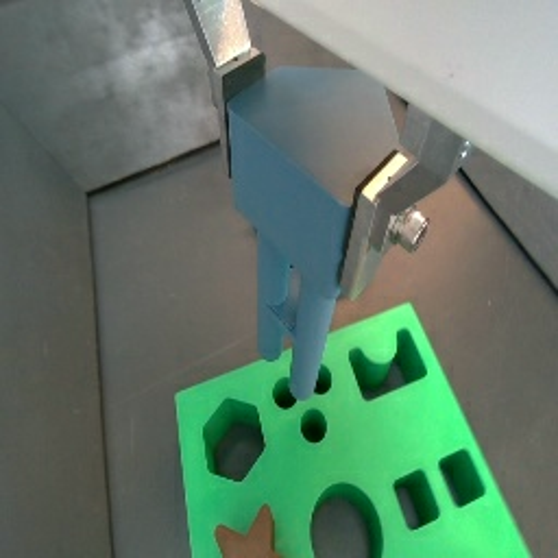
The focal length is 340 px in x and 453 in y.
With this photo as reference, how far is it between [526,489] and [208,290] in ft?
1.14

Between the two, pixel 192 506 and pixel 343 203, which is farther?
pixel 192 506

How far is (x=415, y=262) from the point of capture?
411 millimetres

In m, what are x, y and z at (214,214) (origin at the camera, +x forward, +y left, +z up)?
(0.461, 0.078, 0.068)

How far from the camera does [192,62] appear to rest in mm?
495

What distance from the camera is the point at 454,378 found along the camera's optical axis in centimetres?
34.7

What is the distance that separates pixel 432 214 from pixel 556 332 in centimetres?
16.4

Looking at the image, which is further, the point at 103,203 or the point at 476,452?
the point at 103,203

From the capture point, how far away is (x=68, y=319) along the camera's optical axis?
0.36 meters

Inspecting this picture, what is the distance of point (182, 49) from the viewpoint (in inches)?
19.32

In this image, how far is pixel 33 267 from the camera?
36.5 centimetres

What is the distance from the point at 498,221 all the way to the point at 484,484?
0.28 meters

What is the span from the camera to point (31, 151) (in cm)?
44.4

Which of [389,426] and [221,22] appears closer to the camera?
[221,22]

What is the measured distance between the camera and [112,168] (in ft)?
1.59

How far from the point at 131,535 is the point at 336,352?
219mm

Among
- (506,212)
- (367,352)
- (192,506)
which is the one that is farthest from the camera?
(506,212)

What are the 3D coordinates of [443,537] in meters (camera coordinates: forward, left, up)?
(0.244, -0.124, -0.139)

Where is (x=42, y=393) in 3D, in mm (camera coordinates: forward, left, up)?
(310, 211, -77)

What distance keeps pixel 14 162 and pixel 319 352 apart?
1.414 ft

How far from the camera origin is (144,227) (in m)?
0.46

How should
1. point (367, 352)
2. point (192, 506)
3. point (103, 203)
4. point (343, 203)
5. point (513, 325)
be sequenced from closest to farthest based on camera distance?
point (343, 203), point (192, 506), point (367, 352), point (513, 325), point (103, 203)

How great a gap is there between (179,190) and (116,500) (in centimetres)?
30.3
